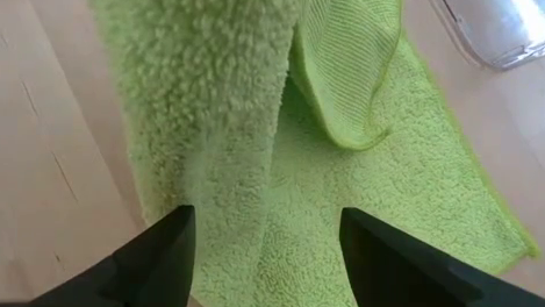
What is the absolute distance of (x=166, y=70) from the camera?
0.272ft

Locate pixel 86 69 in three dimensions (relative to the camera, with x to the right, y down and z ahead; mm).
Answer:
(-88, -40, 171)

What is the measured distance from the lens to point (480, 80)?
0.25m

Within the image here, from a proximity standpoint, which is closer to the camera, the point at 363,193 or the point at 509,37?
the point at 363,193

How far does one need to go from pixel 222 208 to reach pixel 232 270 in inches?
1.91

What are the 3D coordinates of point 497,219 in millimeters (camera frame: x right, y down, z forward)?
(132, 39, 233)

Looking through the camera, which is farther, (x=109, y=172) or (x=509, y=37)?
(x=509, y=37)

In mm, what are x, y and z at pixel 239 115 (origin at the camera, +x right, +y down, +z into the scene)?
(-9, -10, 100)

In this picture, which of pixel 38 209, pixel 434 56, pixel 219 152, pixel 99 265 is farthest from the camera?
pixel 434 56

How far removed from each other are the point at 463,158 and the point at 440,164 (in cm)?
1.7

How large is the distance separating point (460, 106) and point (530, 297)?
7.91 inches

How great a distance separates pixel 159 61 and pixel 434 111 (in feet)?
0.64

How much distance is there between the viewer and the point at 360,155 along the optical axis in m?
0.21

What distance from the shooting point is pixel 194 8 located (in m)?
0.07

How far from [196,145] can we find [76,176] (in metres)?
0.09

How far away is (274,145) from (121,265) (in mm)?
134

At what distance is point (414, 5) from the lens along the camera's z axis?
250mm

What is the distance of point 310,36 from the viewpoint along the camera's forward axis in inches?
7.59

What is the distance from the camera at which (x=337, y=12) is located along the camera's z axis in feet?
0.65

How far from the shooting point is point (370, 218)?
0.331 ft

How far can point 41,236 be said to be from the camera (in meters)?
0.15

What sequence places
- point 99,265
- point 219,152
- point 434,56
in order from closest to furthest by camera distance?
point 99,265 < point 219,152 < point 434,56

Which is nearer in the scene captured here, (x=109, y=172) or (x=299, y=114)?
(x=109, y=172)
